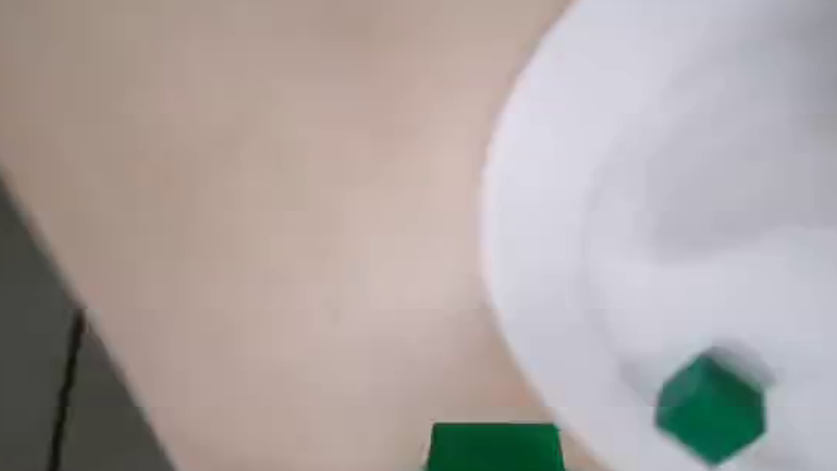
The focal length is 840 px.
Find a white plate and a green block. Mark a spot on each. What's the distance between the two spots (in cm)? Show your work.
White plate: at (720, 172), depth ≈ 22.8 cm
Green block: at (709, 406), depth ≈ 23.4 cm
Difference in the image plane ≈ 6.6 cm
Depth difference = 23.4 - 22.8 = 0.6 cm
Total distance = √(difference in the image plane² + depth difference²) = √(6.6² + 0.6²) = 6.6 cm
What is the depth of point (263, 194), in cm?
31.7
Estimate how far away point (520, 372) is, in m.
0.298
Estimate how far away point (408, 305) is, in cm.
30.9
